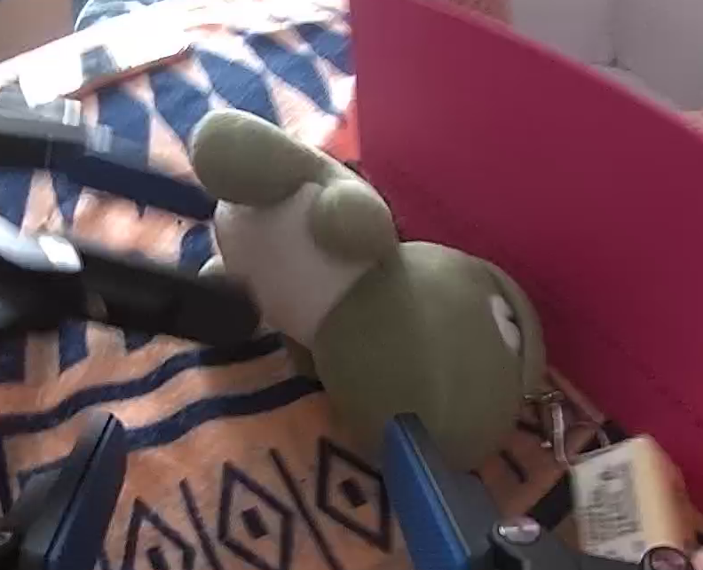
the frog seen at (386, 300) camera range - 13 centimetres
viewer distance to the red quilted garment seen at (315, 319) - not in the image
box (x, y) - (670, 263)
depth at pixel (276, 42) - 35 centimetres
